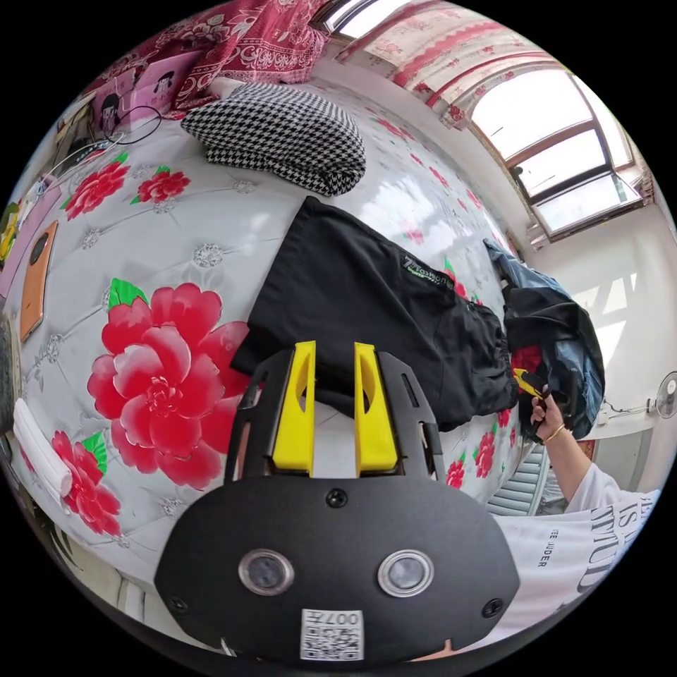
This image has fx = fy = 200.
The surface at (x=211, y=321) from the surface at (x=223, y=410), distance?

Looks like 9.1 cm.

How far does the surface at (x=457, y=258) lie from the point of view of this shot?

Maybe 49.8 cm.

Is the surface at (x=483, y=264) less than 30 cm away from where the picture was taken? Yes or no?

no

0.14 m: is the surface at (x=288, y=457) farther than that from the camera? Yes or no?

no

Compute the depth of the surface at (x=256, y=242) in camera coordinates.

The depth is 21.7 cm.

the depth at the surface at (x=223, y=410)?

About 16.9 cm.

